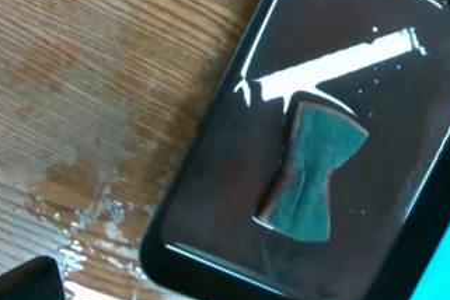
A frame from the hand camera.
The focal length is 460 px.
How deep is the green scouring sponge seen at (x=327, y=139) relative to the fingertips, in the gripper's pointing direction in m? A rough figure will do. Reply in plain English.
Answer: 0.20 m or so.
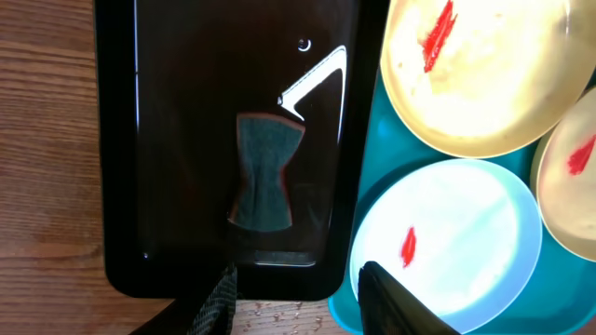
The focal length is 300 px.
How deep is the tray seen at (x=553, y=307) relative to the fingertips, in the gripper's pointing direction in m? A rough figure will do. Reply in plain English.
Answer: 0.16 m or so.
